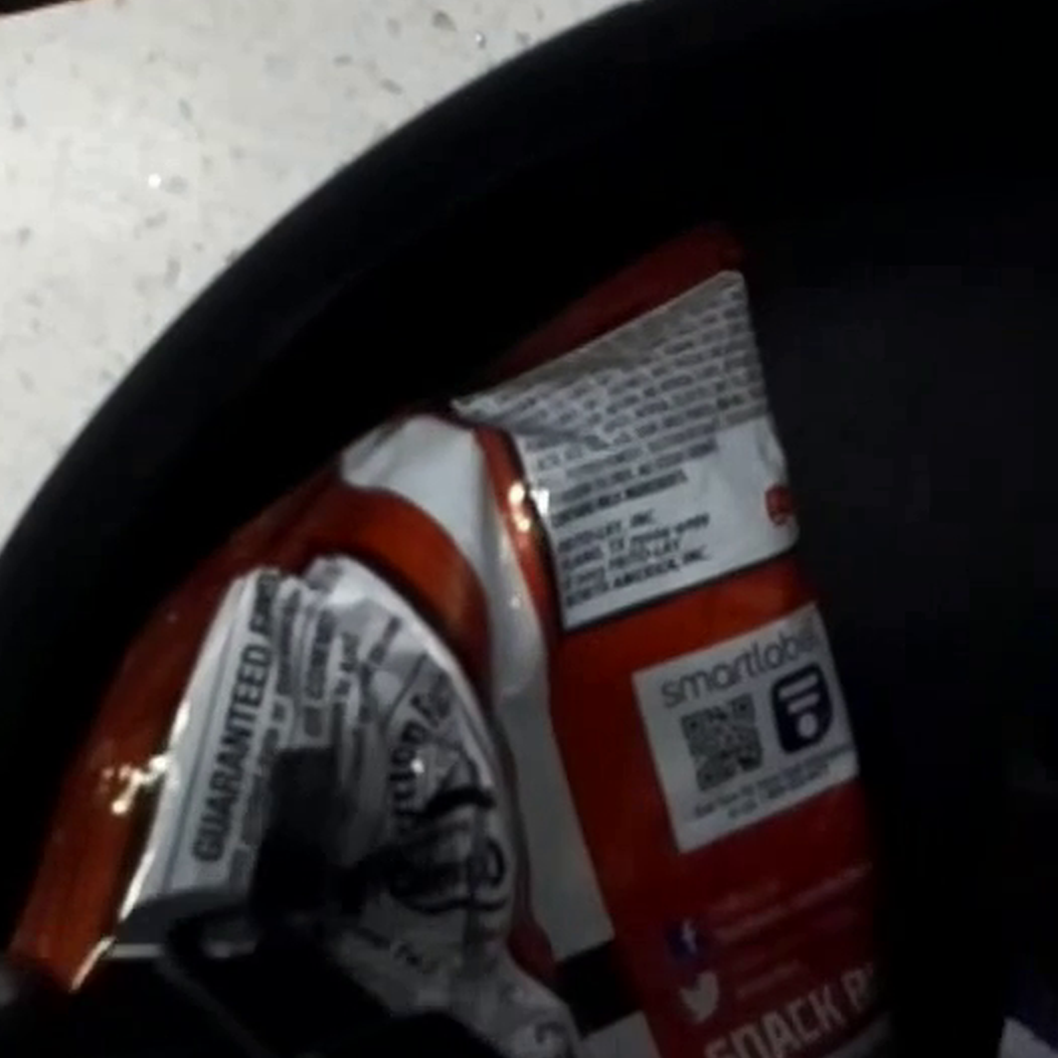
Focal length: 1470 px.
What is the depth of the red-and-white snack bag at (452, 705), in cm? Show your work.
Real size ≈ 9.4 cm
Endpoints: (89, 736), (833, 673)
Size in pixels = √((833 - 89)² + (736 - 673)²) = 747 px
Depth = focal length × real size / size in pixels = 1470 × 9.4 / 747 = 18.5 cm
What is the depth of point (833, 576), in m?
0.209
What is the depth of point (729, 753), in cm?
18.3
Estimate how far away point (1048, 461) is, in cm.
20.9
